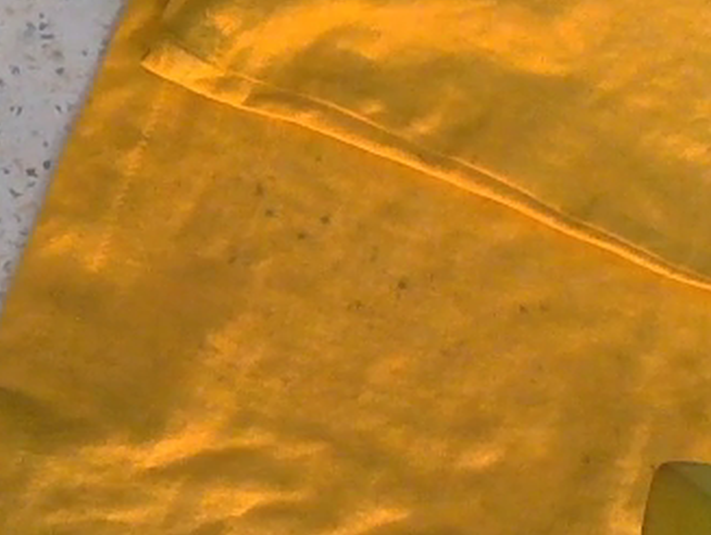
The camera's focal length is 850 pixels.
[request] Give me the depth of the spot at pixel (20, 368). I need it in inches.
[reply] Roughly 8.9 inches from the viewpoint.
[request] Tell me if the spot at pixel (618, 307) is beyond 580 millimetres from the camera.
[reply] No.
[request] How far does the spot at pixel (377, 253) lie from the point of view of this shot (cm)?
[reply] Maybe 25.2 centimetres.
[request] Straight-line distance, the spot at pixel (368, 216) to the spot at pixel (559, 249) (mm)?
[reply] Looks like 61 millimetres.
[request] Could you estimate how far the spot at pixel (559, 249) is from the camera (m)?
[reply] I'd say 0.265 metres.
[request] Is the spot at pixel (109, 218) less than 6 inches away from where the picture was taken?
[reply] No.
